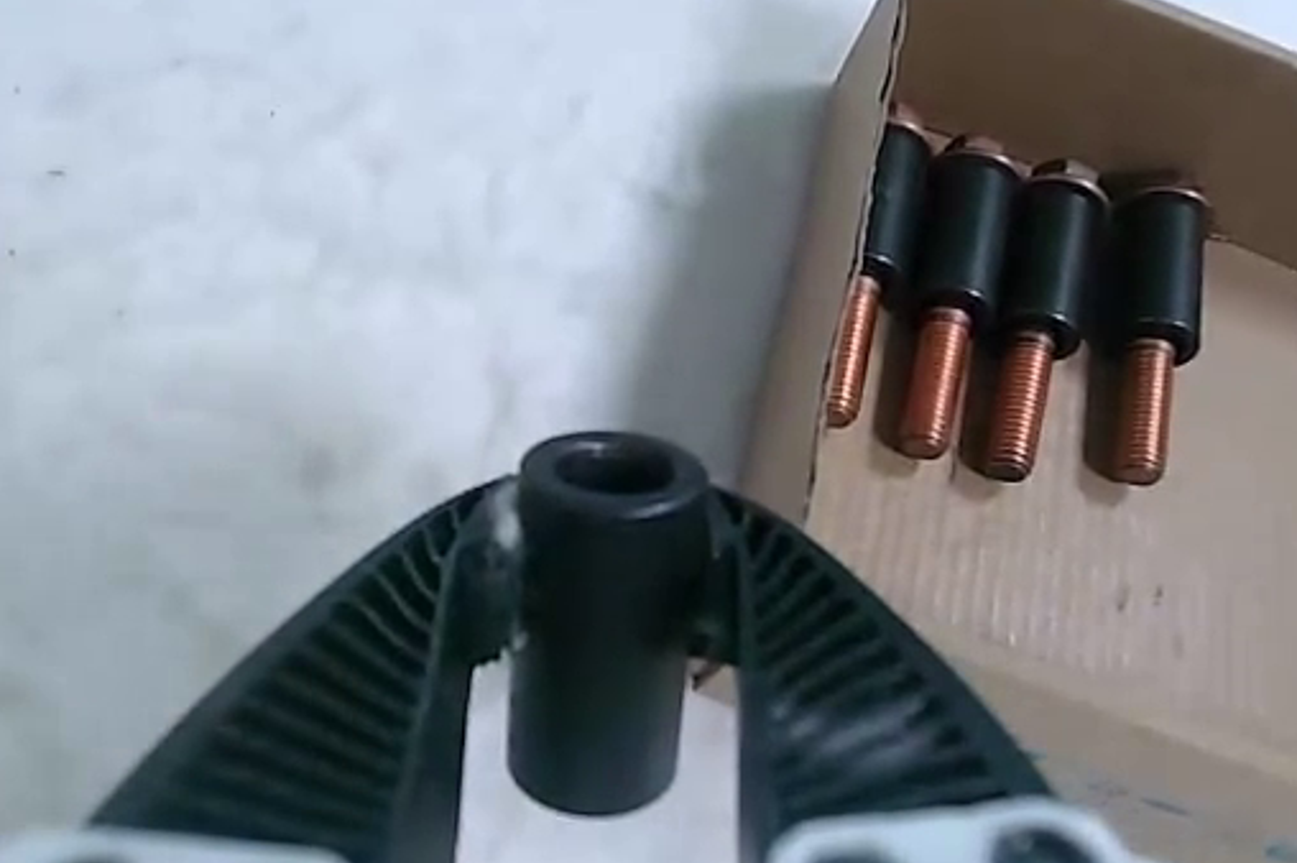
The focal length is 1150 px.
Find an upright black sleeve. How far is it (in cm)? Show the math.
Position in the image: (601, 631)
Opposite edges: (517, 621), (695, 627)
Size in the image = √((695 − 517)² + (627 − 621)²) = 178 px
True size ≈ 1.9 cm
Depth = focal length × true size ÷ size in the image = 1150 × 1.9 ÷ 178 = 12.3 cm
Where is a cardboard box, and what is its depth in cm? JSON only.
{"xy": [1175, 85], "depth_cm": 23.7}
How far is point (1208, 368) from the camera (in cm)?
24.9
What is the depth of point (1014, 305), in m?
0.24
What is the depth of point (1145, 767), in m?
0.17
